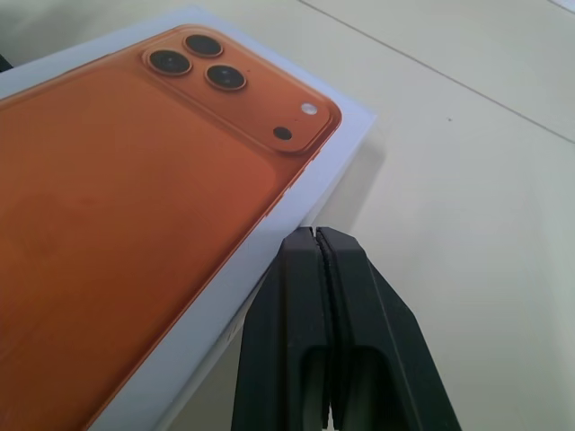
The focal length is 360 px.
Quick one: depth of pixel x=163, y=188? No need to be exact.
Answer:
4 inches.
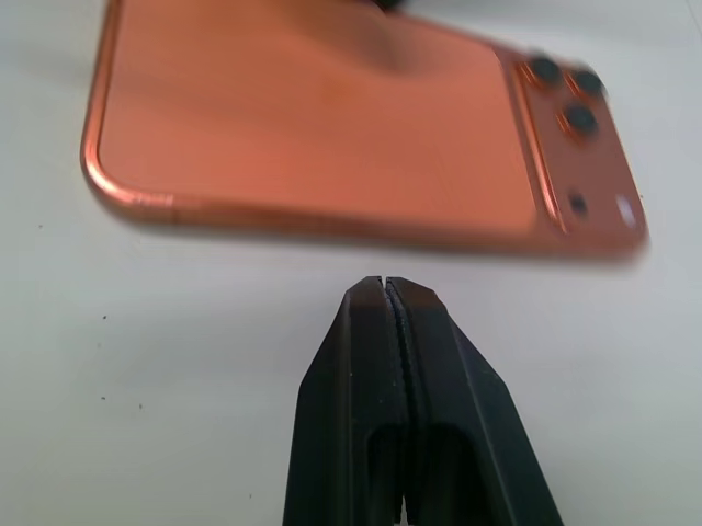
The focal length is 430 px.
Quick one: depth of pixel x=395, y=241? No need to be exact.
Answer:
5 inches.
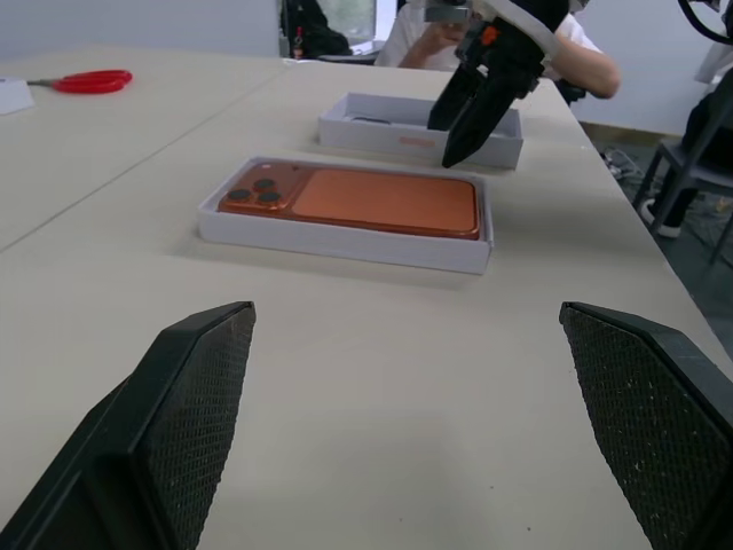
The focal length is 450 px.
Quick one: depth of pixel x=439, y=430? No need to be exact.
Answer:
7 inches.
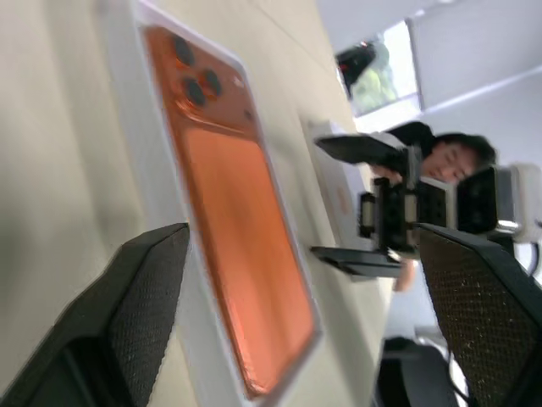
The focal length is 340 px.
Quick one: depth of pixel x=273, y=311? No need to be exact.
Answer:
6 inches.
